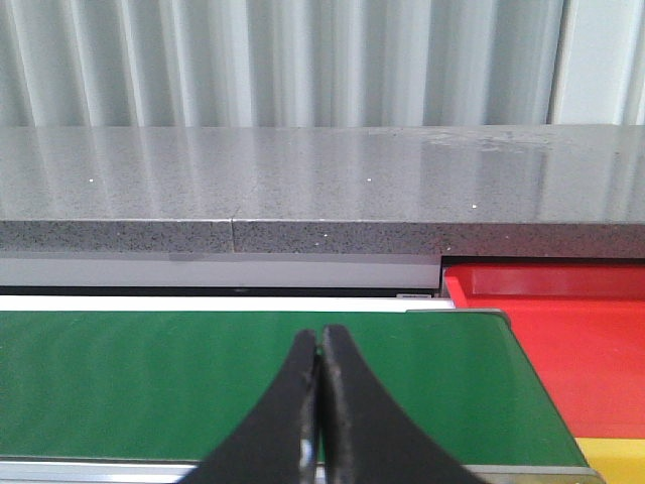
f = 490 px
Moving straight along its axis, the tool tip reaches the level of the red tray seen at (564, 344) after 29.9cm.
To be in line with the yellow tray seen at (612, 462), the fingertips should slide 17.3cm to the right.
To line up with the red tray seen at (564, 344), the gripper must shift right.
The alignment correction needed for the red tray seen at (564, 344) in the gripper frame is 22.1cm to the right and 18.9cm down.
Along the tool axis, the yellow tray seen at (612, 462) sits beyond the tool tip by 13.6cm.
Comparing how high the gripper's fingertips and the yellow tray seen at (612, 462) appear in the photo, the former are higher.
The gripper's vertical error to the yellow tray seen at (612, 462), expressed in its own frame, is 16.6cm down.
